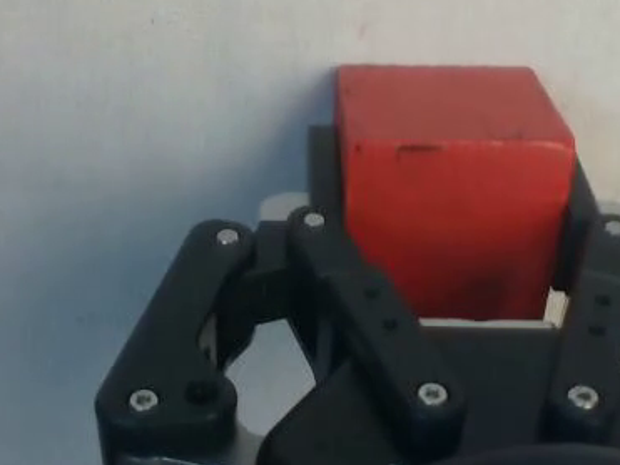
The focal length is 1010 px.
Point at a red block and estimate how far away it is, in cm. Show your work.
Location: (457, 156)
Edge pixels: (345, 191), (568, 194)
Size in pixels = √((568 − 345)² + (194 − 191)²) = 223 px
Real size ≈ 4.5 cm
Distance = focal length × real size ÷ size in pixels = 1010 × 4.5 ÷ 223 = 20.4 cm
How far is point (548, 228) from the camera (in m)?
0.21
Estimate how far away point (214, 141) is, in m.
0.27
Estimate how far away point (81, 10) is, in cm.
24.6
